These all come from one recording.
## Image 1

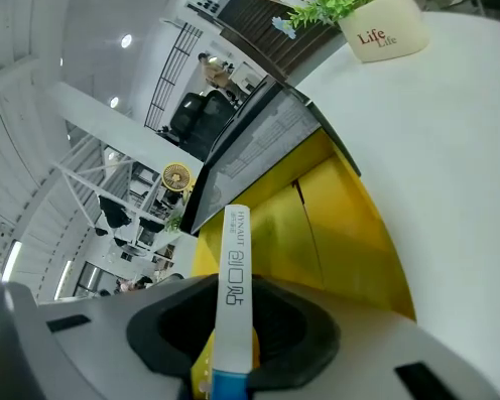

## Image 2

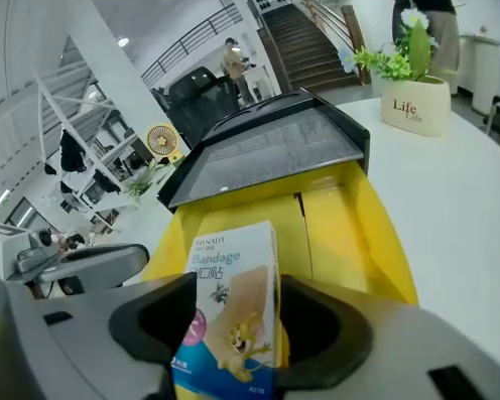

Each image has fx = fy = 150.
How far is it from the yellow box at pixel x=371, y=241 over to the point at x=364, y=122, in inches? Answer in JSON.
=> {"result_in": 10.5}
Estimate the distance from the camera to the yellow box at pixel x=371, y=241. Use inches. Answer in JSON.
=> {"result_in": 3.9}
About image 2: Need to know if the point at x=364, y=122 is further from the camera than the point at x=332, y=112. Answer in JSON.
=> {"result": true}
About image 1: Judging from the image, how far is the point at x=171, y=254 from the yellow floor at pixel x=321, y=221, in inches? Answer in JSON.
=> {"result_in": 186.5}
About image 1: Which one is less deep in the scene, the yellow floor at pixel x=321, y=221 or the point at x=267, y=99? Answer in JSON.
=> {"result": "yellow floor at pixel x=321, y=221"}
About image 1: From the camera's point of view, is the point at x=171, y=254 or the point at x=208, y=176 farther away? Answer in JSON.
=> {"result": "point at x=171, y=254"}
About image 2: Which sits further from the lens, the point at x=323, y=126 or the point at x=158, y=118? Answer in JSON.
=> {"result": "point at x=158, y=118"}
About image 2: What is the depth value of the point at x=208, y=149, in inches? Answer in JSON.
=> {"result_in": 9.7}
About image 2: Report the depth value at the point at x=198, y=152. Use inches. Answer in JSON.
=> {"result_in": 9.3}
